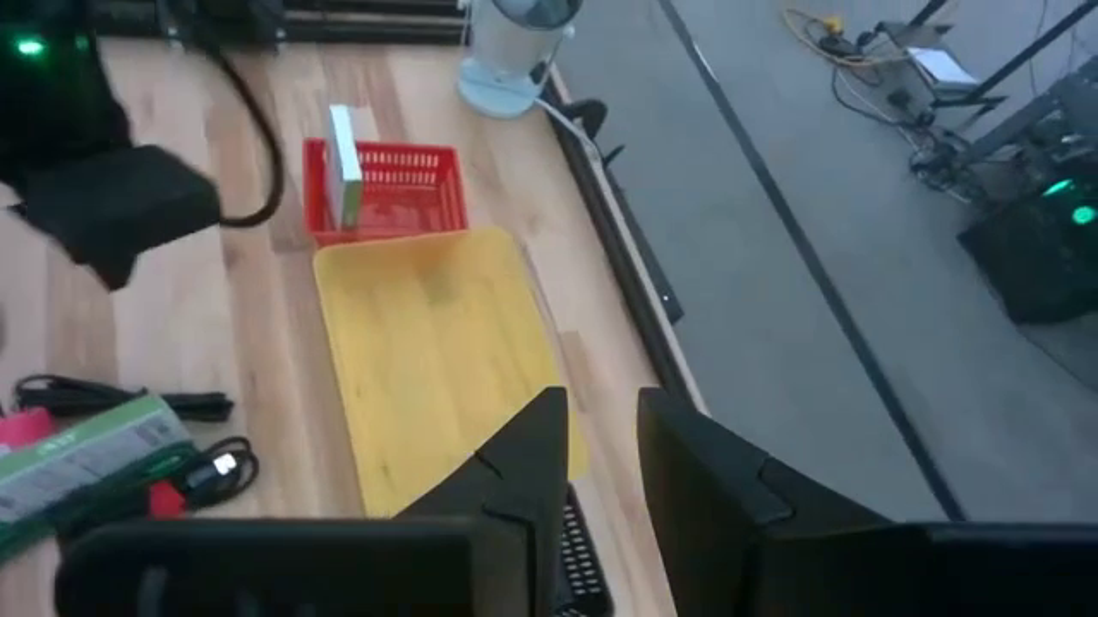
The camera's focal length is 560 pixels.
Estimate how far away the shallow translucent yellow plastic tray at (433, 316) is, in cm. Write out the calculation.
True span ≈ 20.9 cm
Opposite edges: (340, 385), (548, 342)
Span in the image = √((548 - 340)² + (385 - 342)²) = 212 px
Depth = focal length × true span / span in the image = 560 × 20.9 / 212 = 55.2 cm
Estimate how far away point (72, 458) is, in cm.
36.3
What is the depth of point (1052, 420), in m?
2.087
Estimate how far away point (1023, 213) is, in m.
2.201
